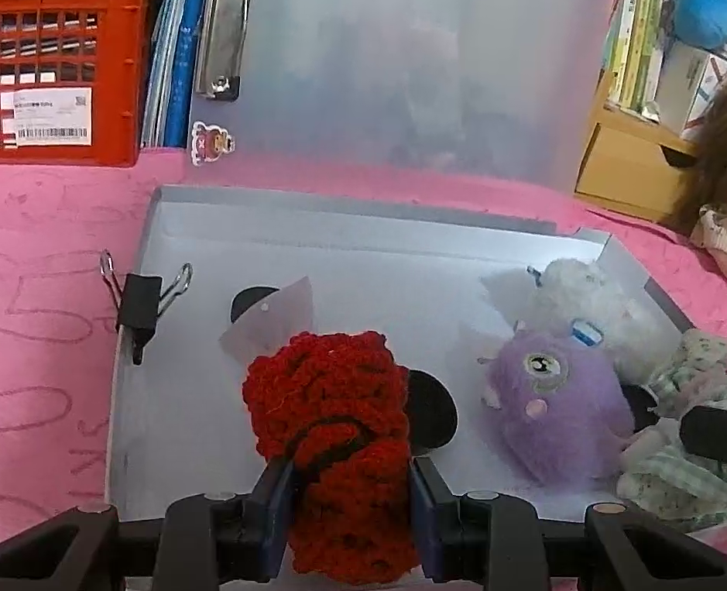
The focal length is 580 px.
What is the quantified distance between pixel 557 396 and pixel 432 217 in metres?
0.153

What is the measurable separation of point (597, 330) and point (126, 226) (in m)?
0.261

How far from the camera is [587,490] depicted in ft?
0.710

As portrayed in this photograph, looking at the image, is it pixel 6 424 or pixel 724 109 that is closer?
pixel 6 424

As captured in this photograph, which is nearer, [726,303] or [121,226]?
[121,226]

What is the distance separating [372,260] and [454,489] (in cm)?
15.0

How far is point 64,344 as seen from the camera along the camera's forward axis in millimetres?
228

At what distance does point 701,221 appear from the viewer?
0.484m

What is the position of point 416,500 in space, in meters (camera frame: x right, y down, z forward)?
(0.012, 0.044, 0.120)

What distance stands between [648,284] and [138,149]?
364 millimetres

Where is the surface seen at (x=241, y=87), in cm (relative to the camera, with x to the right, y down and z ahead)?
(-8.1, -14.0, 36.4)

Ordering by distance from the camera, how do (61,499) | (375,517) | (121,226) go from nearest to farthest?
(375,517), (61,499), (121,226)

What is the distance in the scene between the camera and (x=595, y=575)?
0.259 ft

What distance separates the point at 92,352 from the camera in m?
0.228

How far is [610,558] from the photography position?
0.074 metres

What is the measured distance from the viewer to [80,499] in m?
0.171

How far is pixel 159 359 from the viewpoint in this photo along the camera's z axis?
0.228 meters

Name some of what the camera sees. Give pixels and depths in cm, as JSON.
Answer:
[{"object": "purple plush", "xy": [551, 409], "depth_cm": 21.6}, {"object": "translucent clipboard", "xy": [396, 37], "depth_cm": 38.6}, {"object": "white plush", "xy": [590, 300], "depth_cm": 27.4}, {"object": "grey tray", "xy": [358, 246], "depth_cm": 32.9}, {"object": "black binder clip", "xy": [141, 308], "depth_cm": 20.9}, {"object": "red crocheted toy", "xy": [334, 432], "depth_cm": 14.6}]
